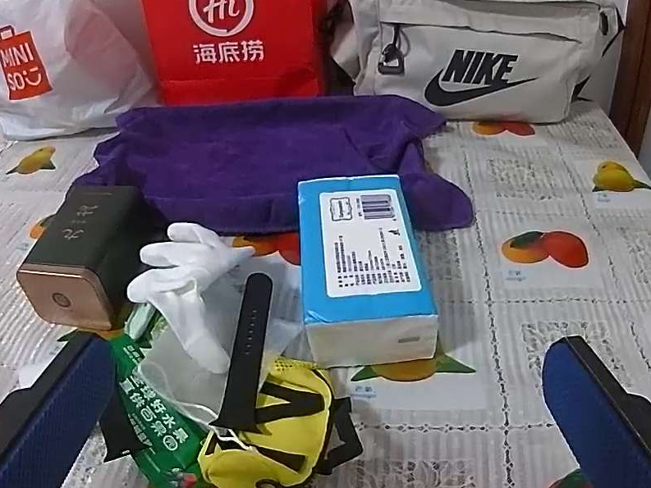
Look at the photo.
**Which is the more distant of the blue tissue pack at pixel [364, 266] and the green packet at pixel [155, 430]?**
the blue tissue pack

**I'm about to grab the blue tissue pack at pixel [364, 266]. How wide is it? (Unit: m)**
approx. 0.088 meters

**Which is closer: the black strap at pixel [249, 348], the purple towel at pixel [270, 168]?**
the black strap

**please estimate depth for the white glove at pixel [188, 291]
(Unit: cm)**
approx. 33.8 centimeters

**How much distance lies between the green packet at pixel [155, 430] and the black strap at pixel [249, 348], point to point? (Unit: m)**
approx. 0.088 meters

